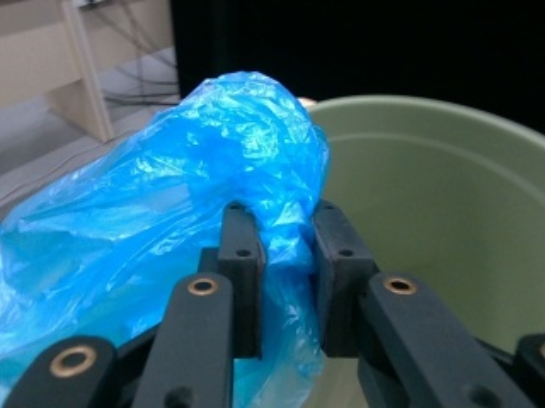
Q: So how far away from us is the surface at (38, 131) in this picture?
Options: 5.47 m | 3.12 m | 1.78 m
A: 1.78 m
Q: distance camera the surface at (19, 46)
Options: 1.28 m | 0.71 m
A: 1.28 m
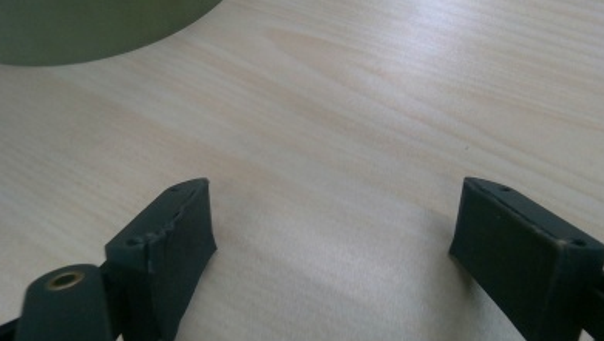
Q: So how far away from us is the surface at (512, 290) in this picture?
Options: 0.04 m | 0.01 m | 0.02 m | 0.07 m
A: 0.07 m
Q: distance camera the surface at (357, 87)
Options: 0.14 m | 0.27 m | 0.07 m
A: 0.14 m
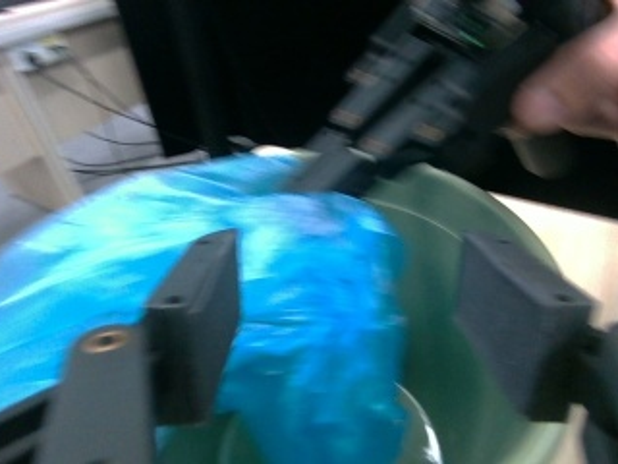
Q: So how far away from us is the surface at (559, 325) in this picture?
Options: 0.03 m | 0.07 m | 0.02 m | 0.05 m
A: 0.07 m
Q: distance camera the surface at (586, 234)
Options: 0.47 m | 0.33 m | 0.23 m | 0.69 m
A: 0.47 m
